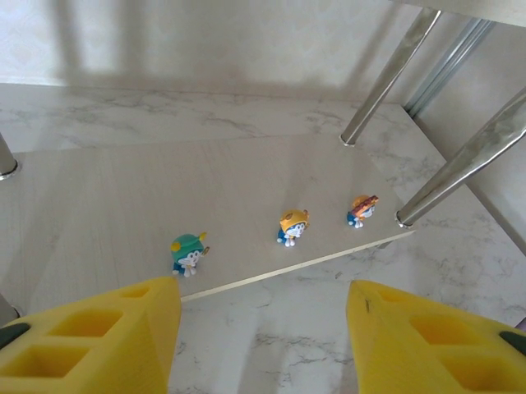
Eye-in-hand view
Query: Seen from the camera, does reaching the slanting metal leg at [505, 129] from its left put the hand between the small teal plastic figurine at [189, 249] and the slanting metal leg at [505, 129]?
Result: Yes.
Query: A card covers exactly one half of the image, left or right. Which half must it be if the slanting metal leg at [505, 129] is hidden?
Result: Right.
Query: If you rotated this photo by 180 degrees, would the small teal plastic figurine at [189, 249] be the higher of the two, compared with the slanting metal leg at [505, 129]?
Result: Yes.
